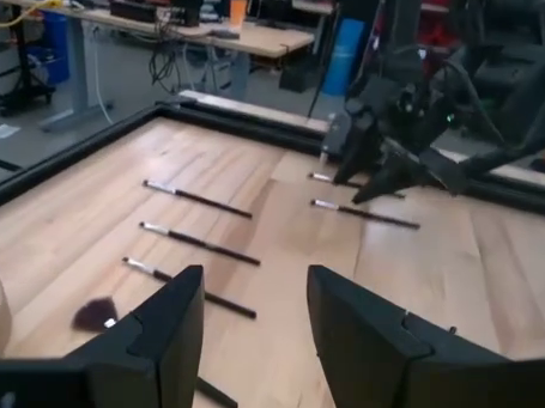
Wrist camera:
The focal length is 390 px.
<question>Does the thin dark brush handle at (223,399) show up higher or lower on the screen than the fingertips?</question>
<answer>lower</answer>
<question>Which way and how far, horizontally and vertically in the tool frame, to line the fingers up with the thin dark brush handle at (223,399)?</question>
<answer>0.4 inches left, 6.1 inches down</answer>
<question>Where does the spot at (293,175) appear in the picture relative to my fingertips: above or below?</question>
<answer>above</answer>
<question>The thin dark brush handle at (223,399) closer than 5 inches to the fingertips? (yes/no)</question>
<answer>no</answer>
